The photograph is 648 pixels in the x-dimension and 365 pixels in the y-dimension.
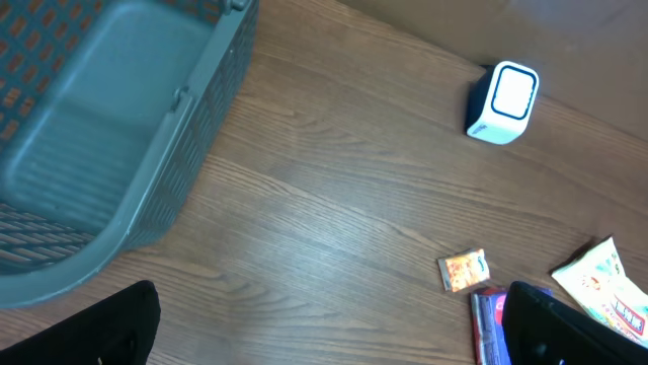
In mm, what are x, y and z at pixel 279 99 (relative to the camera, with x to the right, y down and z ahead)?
(-78, -142, 560)

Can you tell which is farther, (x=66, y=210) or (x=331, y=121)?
(x=331, y=121)

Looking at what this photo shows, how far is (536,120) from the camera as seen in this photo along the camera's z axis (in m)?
0.664

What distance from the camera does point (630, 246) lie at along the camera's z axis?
2.096ft

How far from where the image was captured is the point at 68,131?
1.499 ft

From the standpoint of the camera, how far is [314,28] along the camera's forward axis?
1.986ft

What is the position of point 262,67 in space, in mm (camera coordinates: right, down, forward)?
(-109, -200, 567)

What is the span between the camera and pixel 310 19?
0.608 m

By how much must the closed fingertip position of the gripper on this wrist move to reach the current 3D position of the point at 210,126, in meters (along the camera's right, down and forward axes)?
(-0.127, -0.097, 0.269)

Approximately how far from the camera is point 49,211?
426 millimetres

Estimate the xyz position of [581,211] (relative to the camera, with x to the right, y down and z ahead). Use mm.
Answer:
(500, 54, 635)

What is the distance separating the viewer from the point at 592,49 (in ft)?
1.819

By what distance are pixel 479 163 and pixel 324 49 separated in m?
0.357

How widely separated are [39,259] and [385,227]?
1.428 feet

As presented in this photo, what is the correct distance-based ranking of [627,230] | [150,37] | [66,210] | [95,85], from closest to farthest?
[66,210] < [95,85] < [150,37] < [627,230]

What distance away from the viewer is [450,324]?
1.739 feet

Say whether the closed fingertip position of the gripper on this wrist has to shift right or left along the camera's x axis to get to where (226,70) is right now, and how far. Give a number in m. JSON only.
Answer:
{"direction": "left", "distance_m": 0.092}

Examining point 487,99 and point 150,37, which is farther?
point 487,99

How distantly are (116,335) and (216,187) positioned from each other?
0.443m

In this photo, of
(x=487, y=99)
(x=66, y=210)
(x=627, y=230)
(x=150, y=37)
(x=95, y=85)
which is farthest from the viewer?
(x=627, y=230)

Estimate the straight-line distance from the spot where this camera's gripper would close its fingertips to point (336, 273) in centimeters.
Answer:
43.0

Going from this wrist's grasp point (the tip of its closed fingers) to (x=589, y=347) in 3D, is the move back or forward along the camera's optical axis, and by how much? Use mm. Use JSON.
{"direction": "back", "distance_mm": 34}

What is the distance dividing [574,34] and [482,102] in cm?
17.7

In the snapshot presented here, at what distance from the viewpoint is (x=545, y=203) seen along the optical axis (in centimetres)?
62.2

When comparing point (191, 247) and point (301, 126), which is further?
point (301, 126)

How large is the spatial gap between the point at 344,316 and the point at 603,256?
0.480 m

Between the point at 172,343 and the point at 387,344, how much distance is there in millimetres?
310
